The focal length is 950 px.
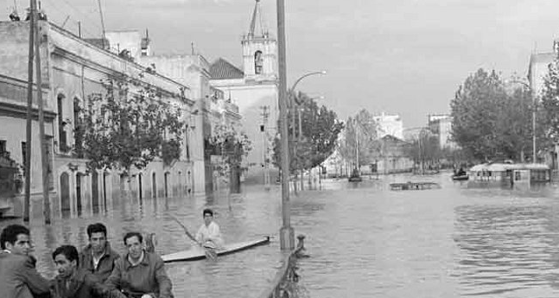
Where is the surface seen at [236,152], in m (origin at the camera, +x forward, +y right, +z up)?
(76.94, -3.51, -0.28)

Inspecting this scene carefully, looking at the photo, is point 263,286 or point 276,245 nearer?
point 263,286

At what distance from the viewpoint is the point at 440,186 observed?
240 feet

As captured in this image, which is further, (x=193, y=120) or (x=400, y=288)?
(x=193, y=120)

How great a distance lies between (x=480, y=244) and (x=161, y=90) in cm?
4327

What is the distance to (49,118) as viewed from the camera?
42812 mm

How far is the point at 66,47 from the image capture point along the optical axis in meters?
45.7

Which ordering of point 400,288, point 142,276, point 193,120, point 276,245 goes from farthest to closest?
point 193,120 > point 276,245 > point 400,288 > point 142,276

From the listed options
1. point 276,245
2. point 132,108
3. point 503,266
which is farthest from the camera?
point 132,108

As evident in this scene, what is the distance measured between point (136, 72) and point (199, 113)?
19.7m

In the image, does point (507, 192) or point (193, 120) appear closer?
point (507, 192)

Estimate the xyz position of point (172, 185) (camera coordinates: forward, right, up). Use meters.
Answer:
(68.41, -7.74, -2.62)

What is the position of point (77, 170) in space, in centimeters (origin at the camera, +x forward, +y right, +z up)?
(4633, -992, -106)

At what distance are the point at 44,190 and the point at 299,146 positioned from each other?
142 ft

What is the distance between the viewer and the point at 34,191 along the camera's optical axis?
40.4 metres

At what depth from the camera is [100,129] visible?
43212mm

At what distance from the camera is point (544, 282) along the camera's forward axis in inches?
604

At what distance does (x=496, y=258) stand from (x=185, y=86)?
55.4 metres

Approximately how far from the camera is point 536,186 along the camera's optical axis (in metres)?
68.9

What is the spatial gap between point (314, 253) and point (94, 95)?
28670mm

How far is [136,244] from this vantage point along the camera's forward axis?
1012cm

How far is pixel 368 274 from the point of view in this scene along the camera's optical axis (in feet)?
55.6

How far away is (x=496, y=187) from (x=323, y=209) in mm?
32053
